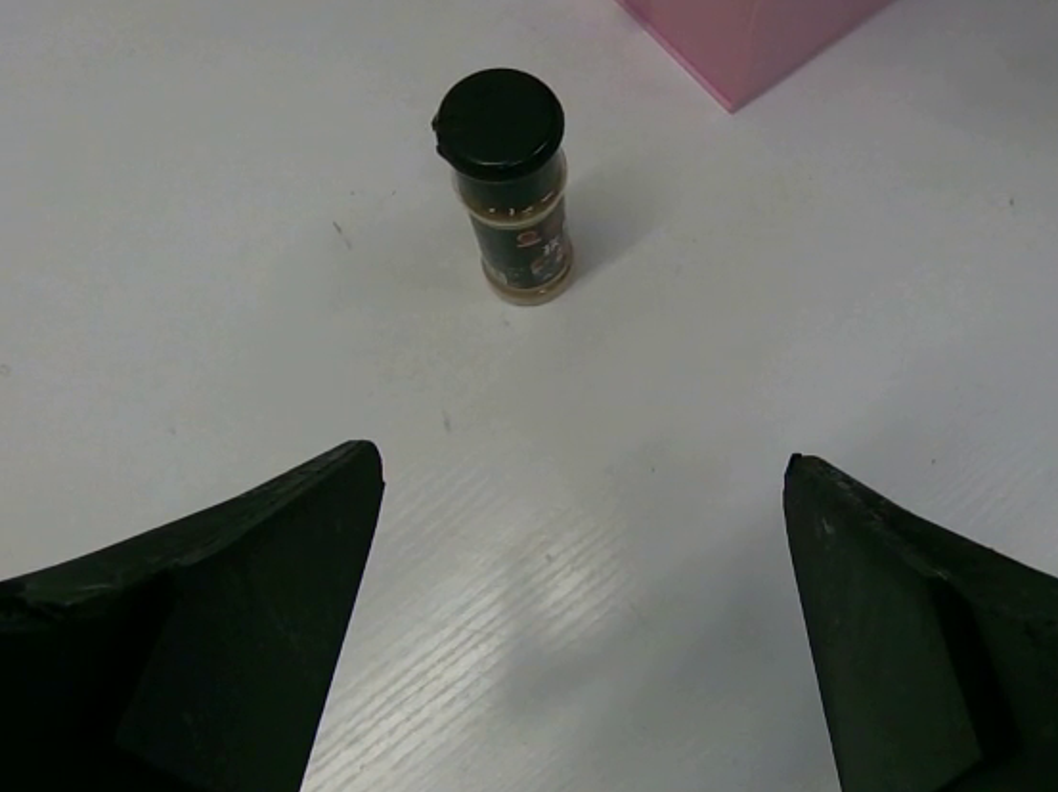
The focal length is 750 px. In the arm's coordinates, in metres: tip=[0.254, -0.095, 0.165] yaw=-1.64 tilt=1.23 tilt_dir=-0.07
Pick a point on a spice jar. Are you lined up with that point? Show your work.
Spice jar: pixel (500, 125)
Where the gripper would land if lowered vertically: (597, 557)
Gap right in the image ≈ -0.028 m
Gap up in the image ≈ 0.118 m
Image right, in the arm's axes = (cos(yaw), sin(yaw)) = (cos(-1.64), sin(-1.64)) = (-0.069, -0.998)
Image up, in the arm's axes = (-sin(yaw), cos(yaw)) = (0.998, -0.069)
Move = gap right × image right + gap up × image up = -0.028 × (-0.069, -0.998) + 0.118 × (0.998, -0.069) = (0.120, 0.020) m
New position = tip + move = (0.254, -0.095) + (0.120, 0.020) = (0.374, -0.075) m
Length of the move = √(0.120² + 0.020²) = 0.122 m
Lined up (within 0.02 m)? 0.122 ≥ 0.02, so no
